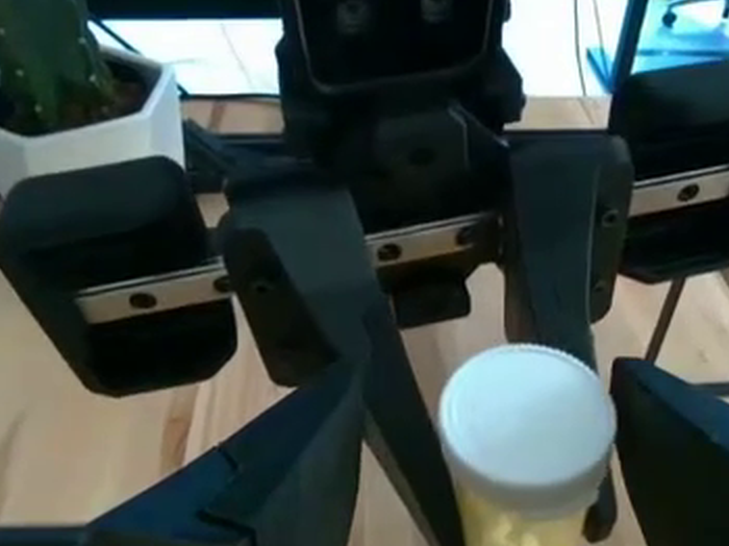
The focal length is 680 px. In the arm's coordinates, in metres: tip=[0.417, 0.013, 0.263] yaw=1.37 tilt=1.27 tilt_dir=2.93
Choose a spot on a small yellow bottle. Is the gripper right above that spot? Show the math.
Small yellow bottle: pixel (525, 405)
Where the gripper would land: (499, 384)
Gap right in the image ≈ 0.003 m
Gap up in the image ≈ -0.009 m
Image right, in the arm's axes = (cos(yaw), sin(yaw)) = (cos(1.37), sin(1.37)) = (0.199, 0.980)
Image up, in the arm's axes = (-sin(yaw), cos(yaw)) = (-0.980, 0.199)
Move = gap right * image right + gap up * image up = 0.003 * (0.199, 0.980) + (-0.009) * (-0.980, 0.199) = (0.009, 0.001) m
New position = tip + move = (0.417, 0.013) + (0.009, 0.001) = (0.426, 0.014) m
Length of the move = sqrt(0.009^2 + 0.001^2) = 0.009 m
Lined up (within 0.02 m)? 0.009 < 0.02, so yes
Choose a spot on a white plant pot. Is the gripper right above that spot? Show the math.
White plant pot: pixel (144, 134)
Where the gripper would land: (499, 384)
Gap right in the image ≈ -0.197 m
Gap up in the image ≈ 0.331 m
Image right, in the arm's axes = (cos(yaw), sin(yaw)) = (cos(1.37), sin(1.37)) = (0.199, 0.980)
Image up, in the arm's axes = (-sin(yaw), cos(yaw)) = (-0.980, 0.199)
Move = gap right * image right + gap up * image up = -0.197 * (0.199, 0.980) + 0.331 * (-0.980, 0.199) = (-0.364, -0.127) m
New position = tip + move = (0.417, 0.013) + (-0.364, -0.127) = (0.053, -0.114) m
Length of the move = sqrt((-0.364)^2 + (-0.127)^2) = 0.386 m
Lined up (within 0.02 m)? 0.386 >= 0.02, so no
